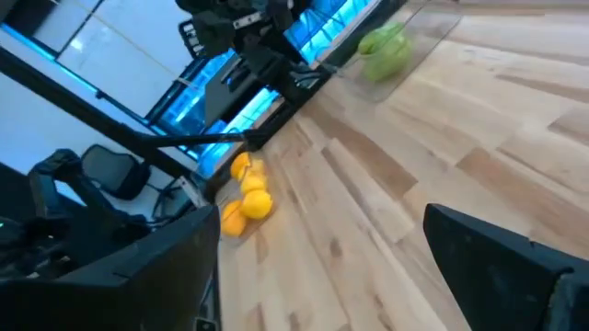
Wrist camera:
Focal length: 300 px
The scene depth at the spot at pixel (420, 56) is 56.4 cm.
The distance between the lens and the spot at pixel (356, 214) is 45.2 cm.
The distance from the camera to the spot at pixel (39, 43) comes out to 287.1 cm.
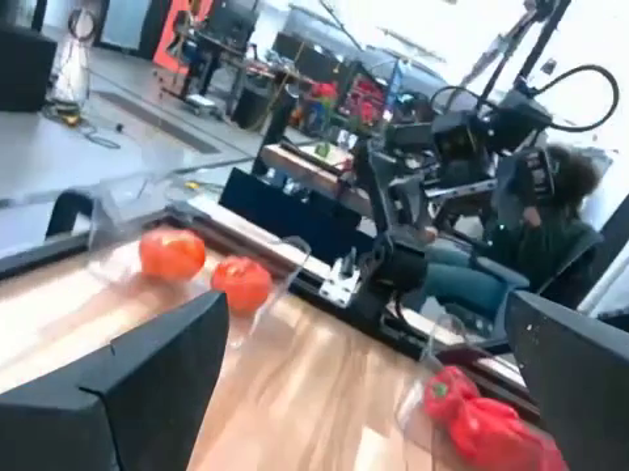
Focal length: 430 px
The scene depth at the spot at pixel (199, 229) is 73.9 cm.
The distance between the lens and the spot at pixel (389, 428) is 50.4 cm.
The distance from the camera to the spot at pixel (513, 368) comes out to 75.6 cm.
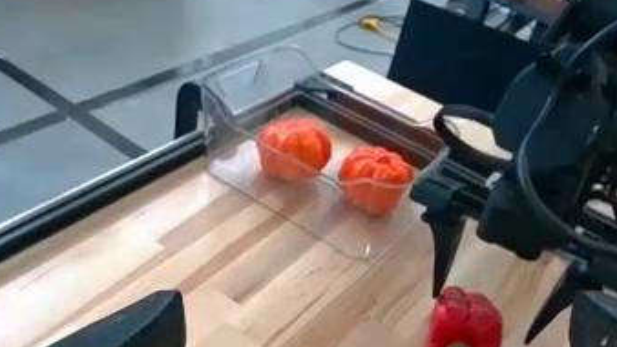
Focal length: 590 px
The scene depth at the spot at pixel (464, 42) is 175.6 cm.
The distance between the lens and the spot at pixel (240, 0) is 346.9 cm.
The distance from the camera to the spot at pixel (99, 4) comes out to 312.6 cm.
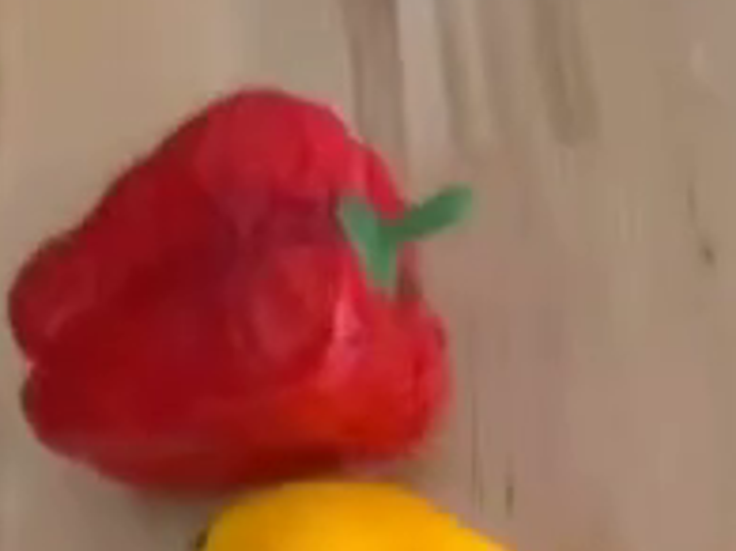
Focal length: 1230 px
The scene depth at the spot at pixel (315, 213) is 20.4 cm.
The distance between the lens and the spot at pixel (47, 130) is 27.8 cm.
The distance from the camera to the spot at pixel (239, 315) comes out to 19.4 cm.
